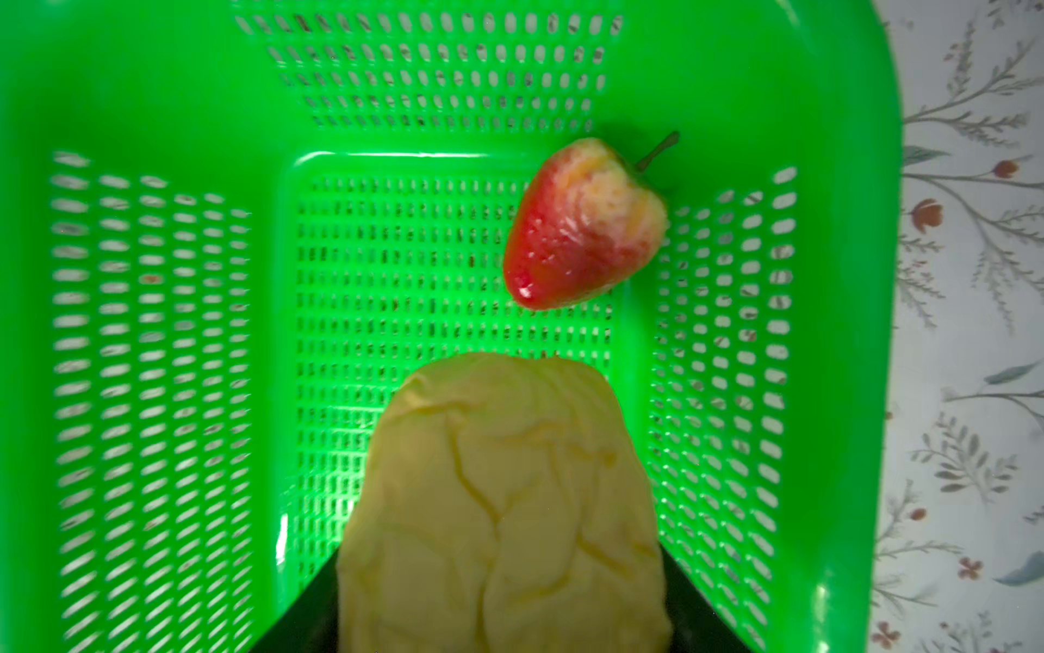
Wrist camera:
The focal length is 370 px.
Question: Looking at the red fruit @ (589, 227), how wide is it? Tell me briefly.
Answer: 0.068 meters wide.

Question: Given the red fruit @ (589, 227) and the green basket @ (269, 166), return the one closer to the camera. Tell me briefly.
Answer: Closer: the red fruit

